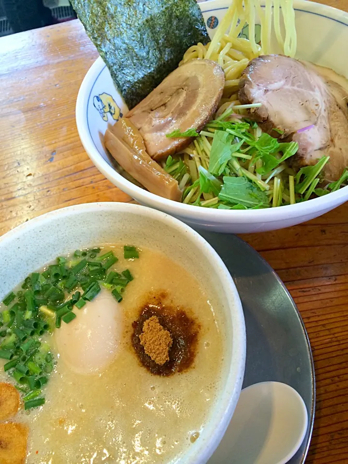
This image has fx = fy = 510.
> If I'm looking through this camera, how far away is the green leafy herb at [242, 193], in millimeters? No need to be exact.
339
> Give the depth of the soft-boiled egg relative to the camera. Measure in millimeters. No need to be exact.
310
> Answer this for the image: the point at [178, 301] closer to the camera than the rolled chashu slice at [178, 107]?
Yes.
> How far does the soft-boiled egg at [92, 335] sit from the rolled chashu slice at [178, 107], in millimeters? No need to be exact.
172
> how far is it the point at [56, 394] to the green leafy herb at [242, 193]
Measure in millimeters. No need to be exact.
171
> Compute the depth of the point at [152, 335] in camera coordinates. Measure in millimeters. No need to be exact.
299
> Give me the direct distance from the brown spice powder at [155, 340] to the point at [178, 301]. Measure in millimeters. No need to be exact.
29
